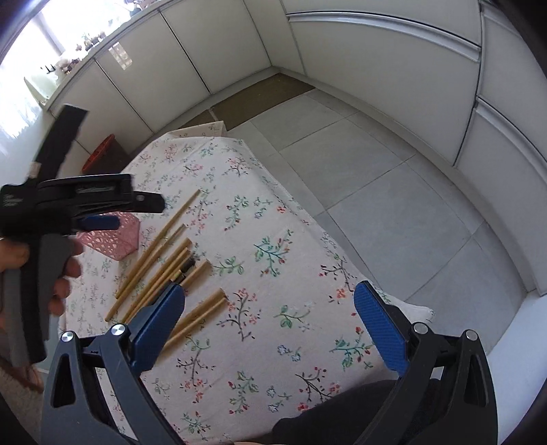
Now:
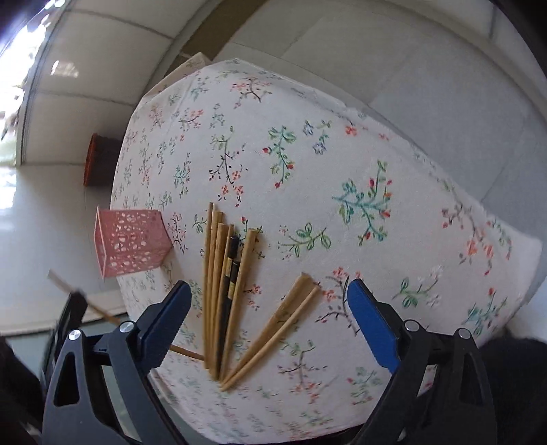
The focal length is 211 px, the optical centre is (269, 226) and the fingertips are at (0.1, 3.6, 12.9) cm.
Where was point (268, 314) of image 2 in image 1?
[185, 312]
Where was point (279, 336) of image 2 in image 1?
[187, 331]
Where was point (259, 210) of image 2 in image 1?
[209, 241]
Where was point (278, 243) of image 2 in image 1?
[211, 264]
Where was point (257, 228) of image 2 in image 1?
[202, 252]
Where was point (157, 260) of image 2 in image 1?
[120, 254]
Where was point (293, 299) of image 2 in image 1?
[207, 304]
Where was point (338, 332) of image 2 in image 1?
[230, 336]
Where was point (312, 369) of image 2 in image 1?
[203, 367]
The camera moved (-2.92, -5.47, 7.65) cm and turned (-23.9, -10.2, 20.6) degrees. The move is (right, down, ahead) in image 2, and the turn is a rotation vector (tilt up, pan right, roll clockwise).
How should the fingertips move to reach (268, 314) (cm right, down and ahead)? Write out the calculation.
Match in image 1: (185, 312)
Lens distortion: too large to triangulate
Depth ≈ 17.4 cm
Right of the camera ≈ -0.1 cm
Down from the camera ≈ 7.8 cm
From the fingertips = (right, down, depth) - fingertips = (-0.1, 7.8, 17.4) - (0.1, 3.6, 12.9) = (-0.2, 4.2, 4.5) cm
Between the fingers? no
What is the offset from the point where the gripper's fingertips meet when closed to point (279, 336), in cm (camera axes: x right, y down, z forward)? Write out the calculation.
Match in image 1: (187, 331)
Lens distortion: too large to triangulate
Depth ≈ 16.8 cm
Right of the camera ≈ 0.9 cm
Down from the camera ≈ 9.7 cm
From the fingertips = (right, down, depth) - fingertips = (0.9, 9.7, 16.8) - (0.1, 3.6, 12.9) = (0.8, 6.1, 3.9) cm
Between the fingers? no
